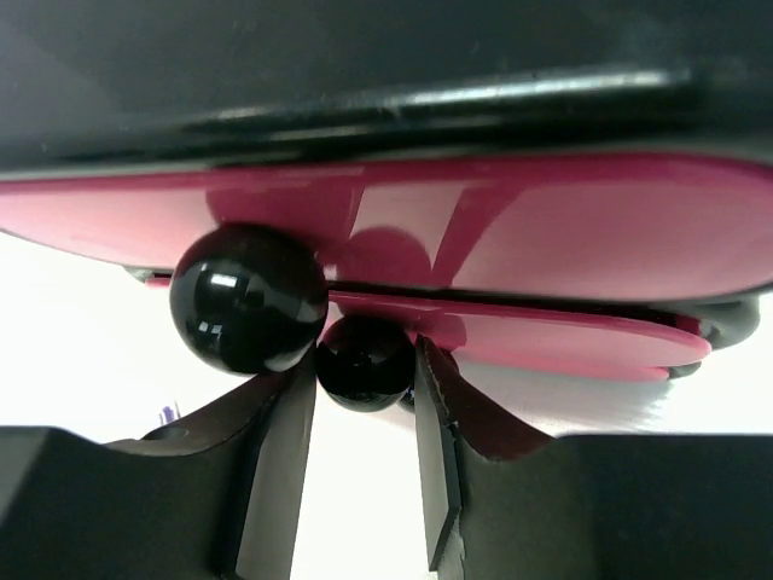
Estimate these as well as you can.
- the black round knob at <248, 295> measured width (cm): 2.9
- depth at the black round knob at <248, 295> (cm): 8.3
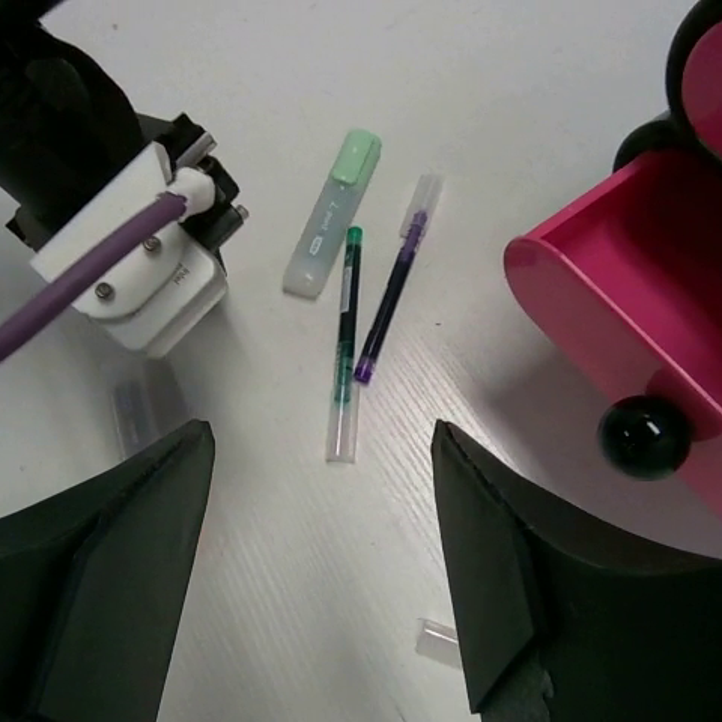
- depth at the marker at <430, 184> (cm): 37.1
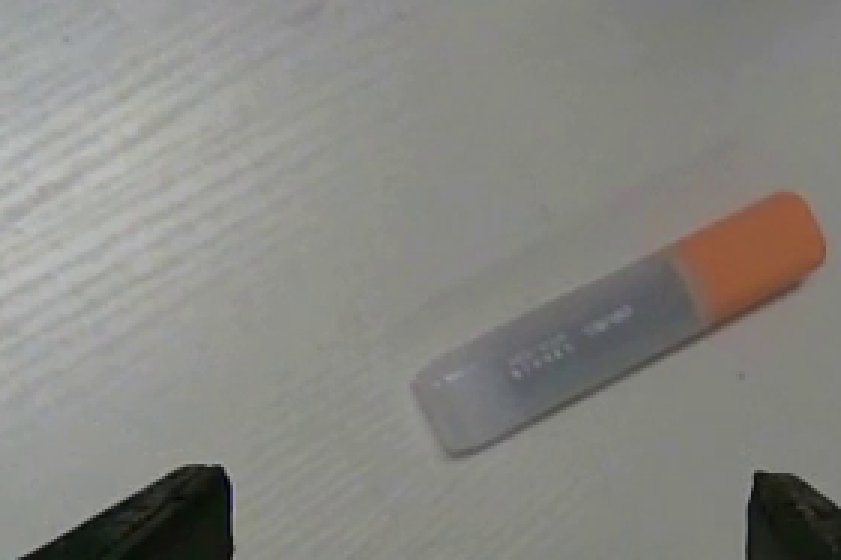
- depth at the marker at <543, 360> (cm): 29.4
